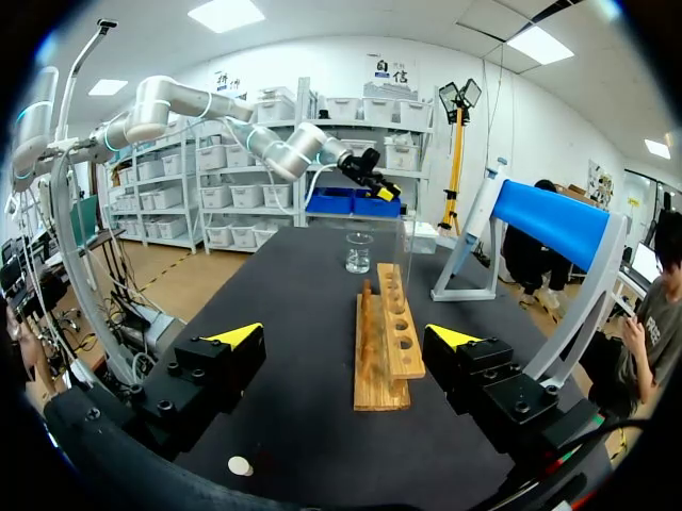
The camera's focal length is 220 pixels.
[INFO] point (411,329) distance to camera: 0.24 m
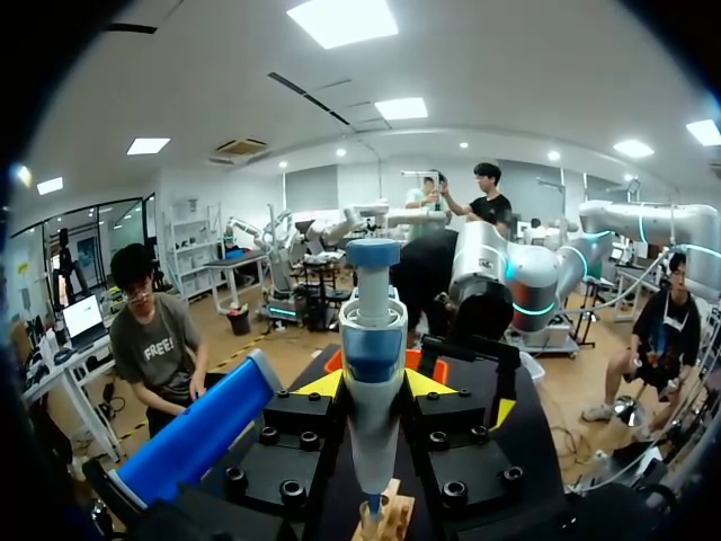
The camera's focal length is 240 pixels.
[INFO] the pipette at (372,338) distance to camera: 0.08 m
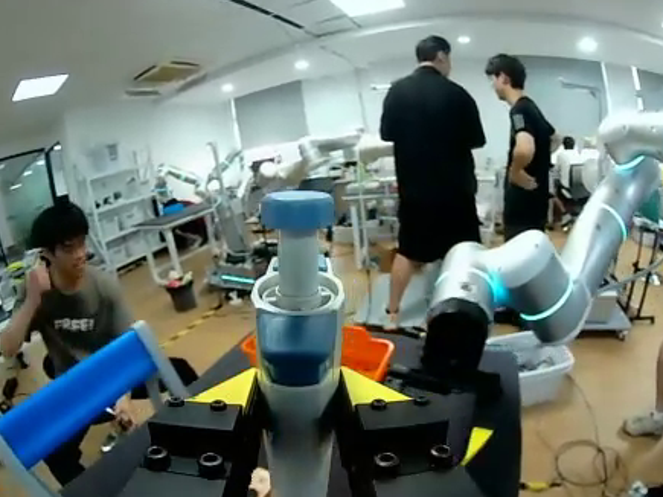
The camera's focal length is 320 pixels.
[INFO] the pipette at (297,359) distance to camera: 0.08 m
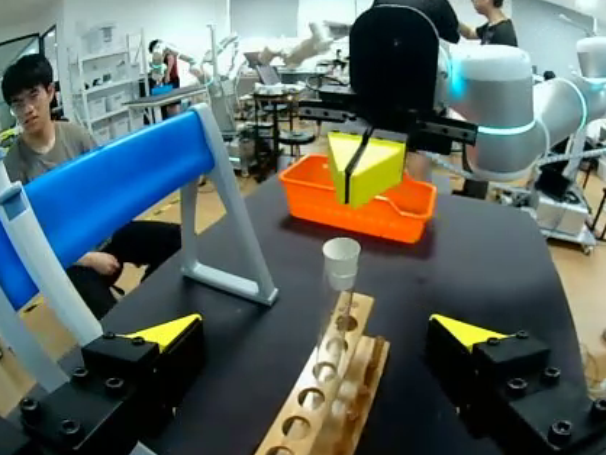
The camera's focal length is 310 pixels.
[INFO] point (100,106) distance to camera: 3.43 m
